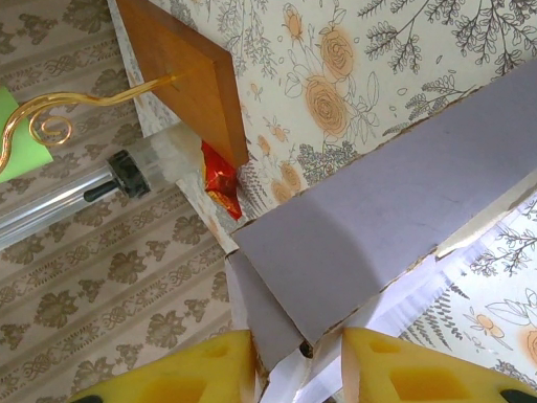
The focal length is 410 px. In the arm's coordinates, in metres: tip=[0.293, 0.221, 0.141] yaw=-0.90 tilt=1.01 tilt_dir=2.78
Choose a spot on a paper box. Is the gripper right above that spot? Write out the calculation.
Paper box: at (356, 251)
Spot straight below the gripper: (312, 339)
Error right in the image ~ -0.006 m, ignoring height (the point only appears right of the landing spot because of the viewpoint)
Error up in the image ~ 0.014 m
Image right, in the arm's axes = (cos(yaw), sin(yaw)) = (cos(-0.90), sin(-0.90)) = (0.622, -0.783)
Image up, in the arm's axes = (-sin(yaw), cos(yaw)) = (0.783, 0.622)
Move = error right * image right + error up * image up = -0.006 * (0.622, -0.783) + 0.014 * (0.783, 0.622) = (0.007, 0.013) m
Goal = tip + move = (0.293, 0.221) + (0.007, 0.013) = (0.300, 0.234) m
Length of the move = sqrt(0.007**2 + 0.013**2) = 0.015 m
Lined up (within 0.02 m)? 0.015 < 0.02, so yes
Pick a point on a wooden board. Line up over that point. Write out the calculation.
Wooden board: at (168, 46)
Spot straight below the gripper: (312, 339)
Error right in the image ~ -0.335 m
Error up in the image ~ -0.118 m, ignoring height (the point only appears above the landing spot because of the viewpoint)
Image right, in the arm's axes = (cos(yaw), sin(yaw)) = (cos(-0.90), sin(-0.90)) = (0.622, -0.783)
Image up, in the arm's axes = (-sin(yaw), cos(yaw)) = (0.783, 0.622)
Move = error right * image right + error up * image up = -0.335 * (0.622, -0.783) + (-0.118) * (0.783, 0.622) = (-0.301, 0.189) m
Goal = tip + move = (0.293, 0.221) + (-0.301, 0.189) = (-0.008, 0.410) m
Length of the move = sqrt((-0.301)**2 + 0.189**2) = 0.355 m
Lined up already (within 0.02 m)? 0.355 >= 0.02, so no
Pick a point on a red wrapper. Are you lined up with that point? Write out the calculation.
Red wrapper: at (221, 182)
Spot straight below the gripper: (312, 339)
Error right in the image ~ -0.251 m
Error up in the image ~ -0.235 m, ignoring height (the point only appears above the landing spot because of the viewpoint)
Image right, in the arm's axes = (cos(yaw), sin(yaw)) = (cos(-0.90), sin(-0.90)) = (0.622, -0.783)
Image up, in the arm's axes = (-sin(yaw), cos(yaw)) = (0.783, 0.622)
Move = error right * image right + error up * image up = -0.251 * (0.622, -0.783) + (-0.235) * (0.783, 0.622) = (-0.340, 0.050) m
Goal = tip + move = (0.293, 0.221) + (-0.340, 0.050) = (-0.047, 0.271) m
Length of the move = sqrt((-0.340)**2 + 0.050**2) = 0.344 m
Lined up (within 0.02 m)? 0.344 >= 0.02, so no
